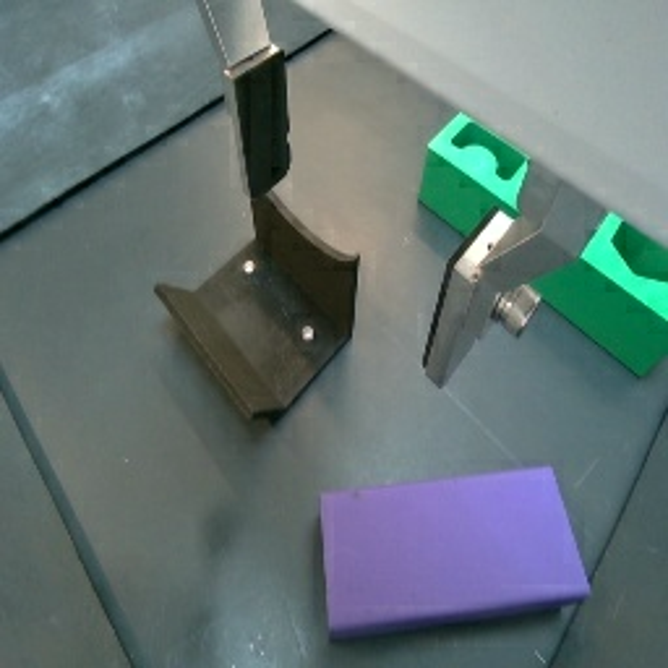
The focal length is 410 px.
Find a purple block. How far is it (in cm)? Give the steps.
Position in the image: (397, 557)
Opposite edges: (324, 566), (573, 537)
Span in the image = sqrt((573 - 324)^2 + (566 - 537)^2) = 251 px
Physical span: about 14.9 cm
Depth = focal length * physical span / span in the image = 410 * 14.9 / 251 = 24.3 cm
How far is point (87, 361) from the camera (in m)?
0.330
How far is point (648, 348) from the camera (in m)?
0.312
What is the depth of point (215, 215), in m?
0.404
